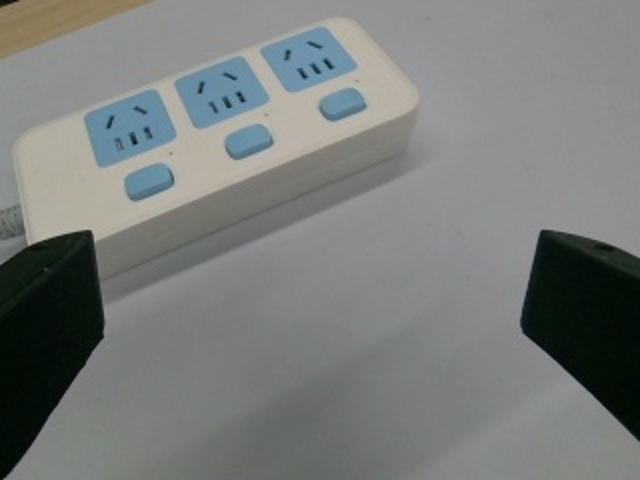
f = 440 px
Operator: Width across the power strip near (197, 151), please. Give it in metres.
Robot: 0.071 metres.
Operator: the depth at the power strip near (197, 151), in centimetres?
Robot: 17.3 centimetres.
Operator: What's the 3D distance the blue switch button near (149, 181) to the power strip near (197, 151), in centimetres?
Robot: 2.3 centimetres.
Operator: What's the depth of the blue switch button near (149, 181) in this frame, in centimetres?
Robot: 16.5 centimetres.
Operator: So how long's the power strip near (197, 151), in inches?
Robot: 6.4 inches.
